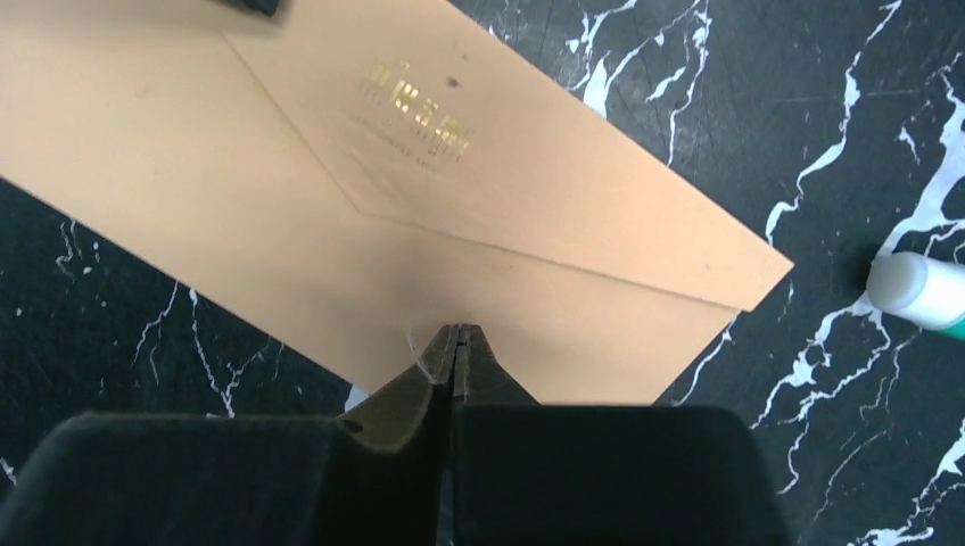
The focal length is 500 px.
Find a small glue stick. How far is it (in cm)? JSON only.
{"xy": [916, 284], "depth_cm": 13.2}
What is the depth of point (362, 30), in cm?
12.6
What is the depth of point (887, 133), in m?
0.133
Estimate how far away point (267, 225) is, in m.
0.144
